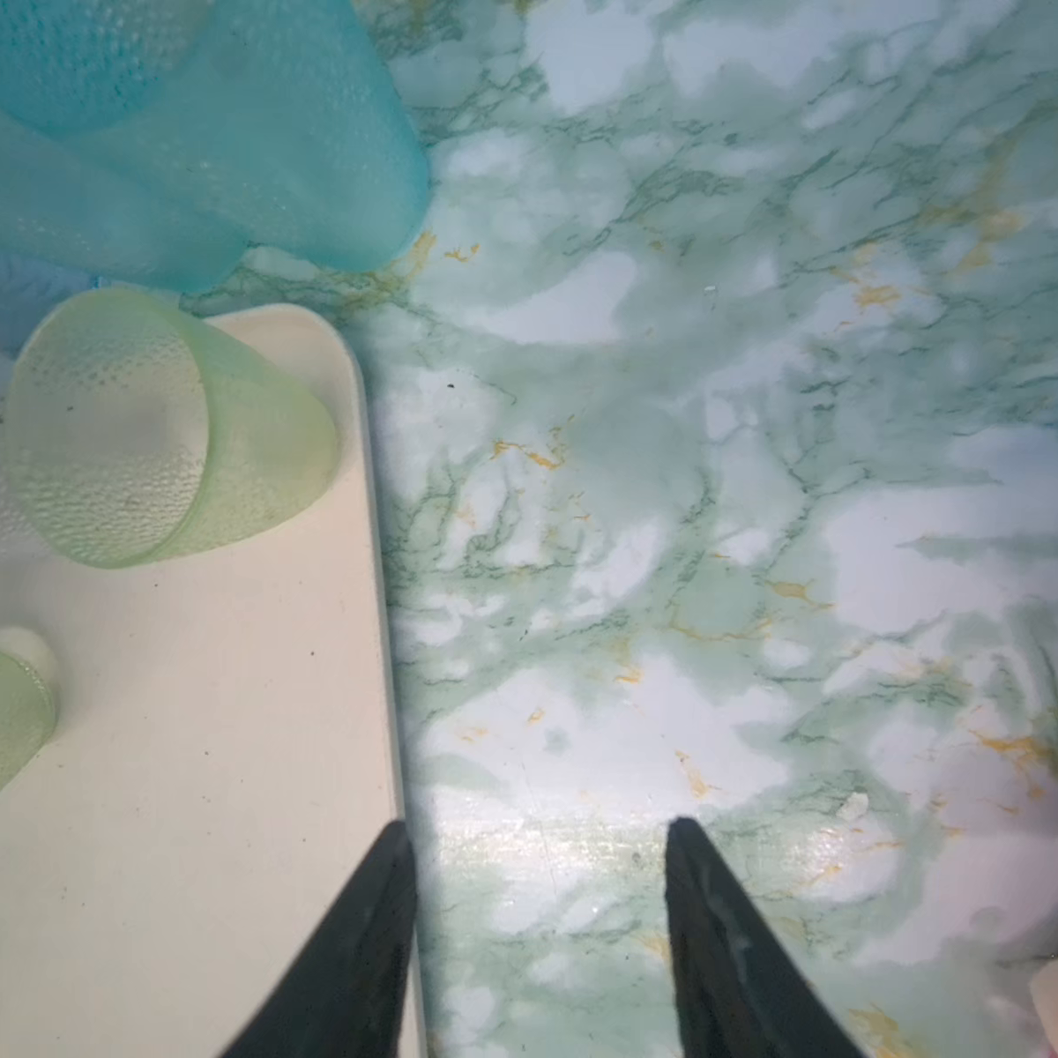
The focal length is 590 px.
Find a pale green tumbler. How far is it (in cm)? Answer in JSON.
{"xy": [168, 446], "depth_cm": 16.1}
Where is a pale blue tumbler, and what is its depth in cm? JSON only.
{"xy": [234, 100], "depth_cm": 13.2}
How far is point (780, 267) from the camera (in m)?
0.201
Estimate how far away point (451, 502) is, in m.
0.229
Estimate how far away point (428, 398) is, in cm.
23.1
